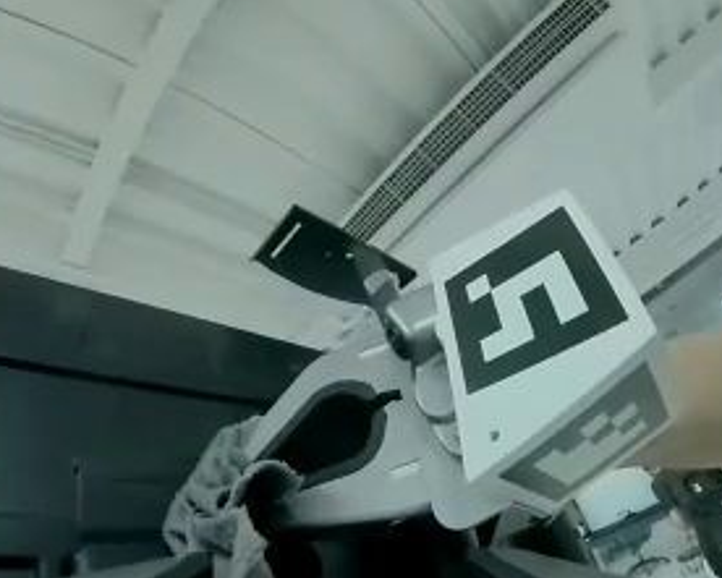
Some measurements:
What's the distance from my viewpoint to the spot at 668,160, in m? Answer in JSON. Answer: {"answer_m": 2.44}
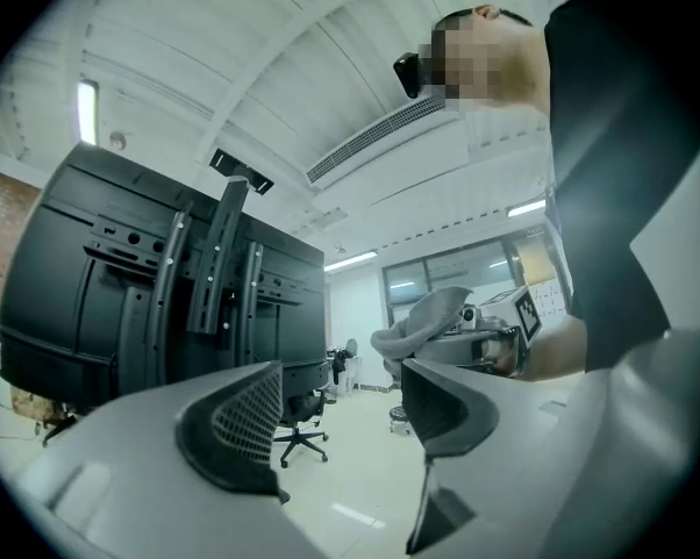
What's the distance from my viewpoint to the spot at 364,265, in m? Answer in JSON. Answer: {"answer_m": 4.27}
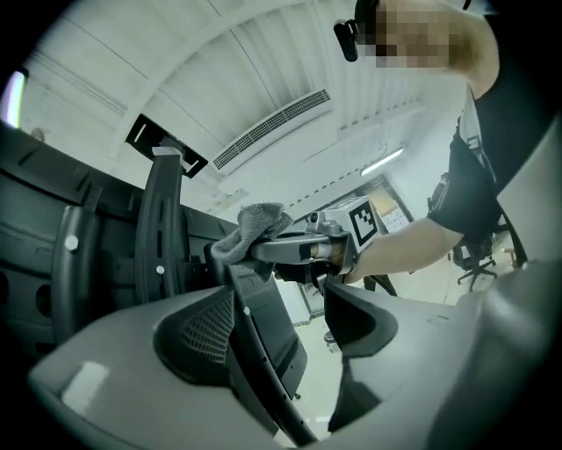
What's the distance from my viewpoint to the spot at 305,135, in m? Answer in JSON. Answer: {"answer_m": 1.32}
